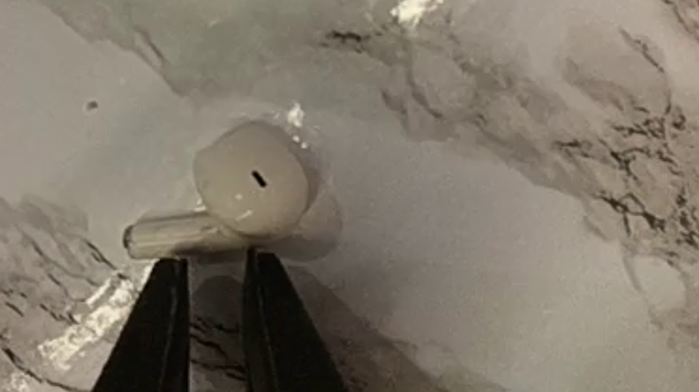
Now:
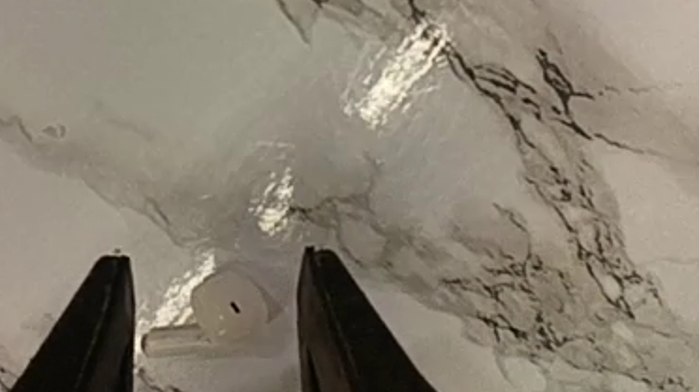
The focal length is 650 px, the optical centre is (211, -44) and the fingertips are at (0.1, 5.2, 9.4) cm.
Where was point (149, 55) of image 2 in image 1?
out of view
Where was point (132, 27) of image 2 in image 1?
out of view
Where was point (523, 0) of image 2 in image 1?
out of view
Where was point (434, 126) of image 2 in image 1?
out of view
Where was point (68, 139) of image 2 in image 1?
out of view
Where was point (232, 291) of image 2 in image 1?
[254, 155]
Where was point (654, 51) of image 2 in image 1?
out of view
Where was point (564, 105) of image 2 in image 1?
out of view
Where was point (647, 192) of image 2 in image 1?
out of view
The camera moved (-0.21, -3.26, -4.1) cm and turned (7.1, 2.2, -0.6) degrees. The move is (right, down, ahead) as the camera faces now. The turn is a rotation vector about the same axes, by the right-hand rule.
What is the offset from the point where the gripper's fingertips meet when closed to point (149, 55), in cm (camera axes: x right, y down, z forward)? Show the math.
In image 1: out of view, so can't triangulate
Estimated depth ≈ 15.7 cm
Right of the camera = (x - centre x) · depth / focal length = (149 - 211) · 15.7 / 650 = -1.5 cm
Down from the camera = (y - centre y) · depth / focal length = (55 - (-44)) · 15.7 / 650 = 2.4 cm
From the fingertips = (right, down, depth) - fingertips = (-1.5, 2.4, 15.7) - (0.1, 5.2, 9.4) = (-1.6, -2.8, 6.3) cm
Is that point where the fingertips would close? no
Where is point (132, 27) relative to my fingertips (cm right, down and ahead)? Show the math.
In image 1: out of view, so can't triangulate
Estimated depth ≈ 16.0 cm
Right of the camera = (x - centre x) · depth / focal length = (132 - 211) · 16.0 / 650 = -1.9 cm
Down from the camera = (y - centre y) · depth / focal length = (27 - (-44)) · 16.0 / 650 = 1.7 cm
From the fingertips = (right, down, depth) - fingertips = (-1.9, 1.7, 16.0) - (0.1, 5.2, 9.4) = (-2.0, -3.5, 6.6) cm
Is that point where the fingertips would close? no
